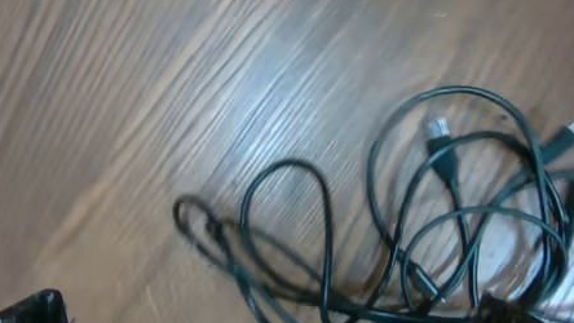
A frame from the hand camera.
(1) What depth does the camera see point (318, 149) at?
(A) 30 cm (B) 14 cm
Solution: A
(2) Where along the depth axis is point (317, 111), counting from the camera?
(A) 54 cm (B) 30 cm
Solution: B
(3) How much distance separates the camera from point (533, 296)?
(A) 42 cm (B) 29 cm (C) 62 cm
Solution: B
(4) How far does point (101, 213) lie from the point of view of this shot?
(A) 19 cm (B) 11 cm (C) 7 cm (D) 31 cm
Solution: D
(5) Distance between point (318, 149) and point (428, 172) please
(A) 16 cm (B) 31 cm (C) 8 cm
Solution: C
(6) What's the camera depth reading for point (419, 149)?
(A) 30 cm (B) 17 cm
Solution: A
(7) camera to point (343, 164) distance pls
(A) 264 cm (B) 128 cm (C) 62 cm (D) 30 cm
Solution: D
